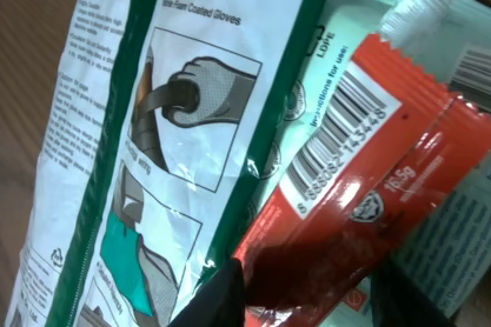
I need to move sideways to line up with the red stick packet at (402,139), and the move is 19 millimeters to the right.
